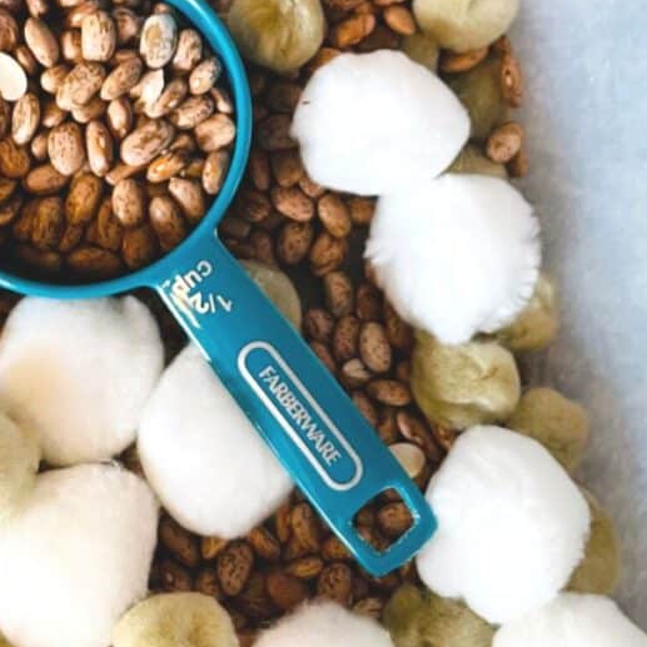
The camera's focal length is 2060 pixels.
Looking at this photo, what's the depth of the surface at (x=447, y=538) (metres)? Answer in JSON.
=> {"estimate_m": 0.417}
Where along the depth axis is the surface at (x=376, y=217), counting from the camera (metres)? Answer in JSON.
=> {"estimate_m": 0.448}
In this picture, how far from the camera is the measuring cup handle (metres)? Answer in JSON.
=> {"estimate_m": 0.411}
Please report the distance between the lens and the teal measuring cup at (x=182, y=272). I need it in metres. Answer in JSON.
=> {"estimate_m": 0.416}
